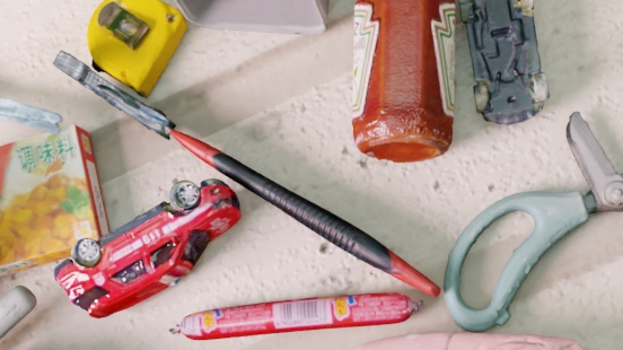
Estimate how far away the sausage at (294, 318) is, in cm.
62.0
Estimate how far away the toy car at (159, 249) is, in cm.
62.5
